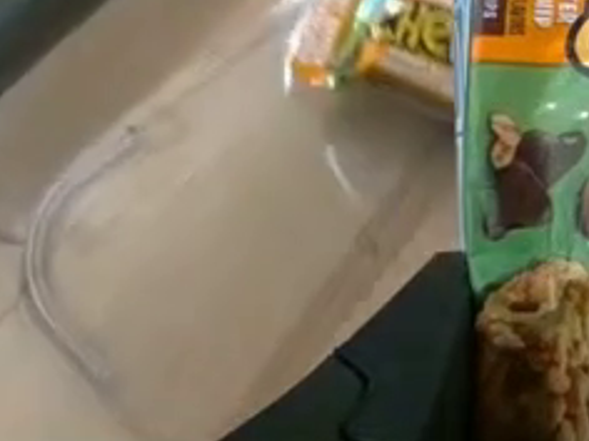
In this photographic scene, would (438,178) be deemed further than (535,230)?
Yes

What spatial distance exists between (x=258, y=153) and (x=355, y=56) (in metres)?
0.03

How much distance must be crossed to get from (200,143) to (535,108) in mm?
126

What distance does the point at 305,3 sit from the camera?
0.21 m

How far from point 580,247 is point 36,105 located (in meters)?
0.15

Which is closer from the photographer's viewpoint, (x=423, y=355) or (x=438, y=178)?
(x=423, y=355)

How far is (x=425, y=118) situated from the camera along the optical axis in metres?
0.20

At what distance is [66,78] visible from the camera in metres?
0.20

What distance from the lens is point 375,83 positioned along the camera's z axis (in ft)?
0.64

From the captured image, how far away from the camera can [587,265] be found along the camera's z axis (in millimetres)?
80

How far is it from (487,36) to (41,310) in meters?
0.14

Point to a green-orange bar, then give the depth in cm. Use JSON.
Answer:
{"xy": [555, 205], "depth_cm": 8.1}

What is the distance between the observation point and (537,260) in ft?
0.27

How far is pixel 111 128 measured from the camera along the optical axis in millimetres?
201

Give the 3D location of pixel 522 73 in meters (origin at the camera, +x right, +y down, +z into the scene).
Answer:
(0.024, -0.015, 0.082)

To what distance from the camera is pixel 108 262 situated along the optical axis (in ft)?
0.63

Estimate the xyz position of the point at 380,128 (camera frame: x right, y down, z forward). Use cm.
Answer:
(2.1, -2.3, 19.8)

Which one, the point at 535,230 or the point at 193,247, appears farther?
the point at 193,247
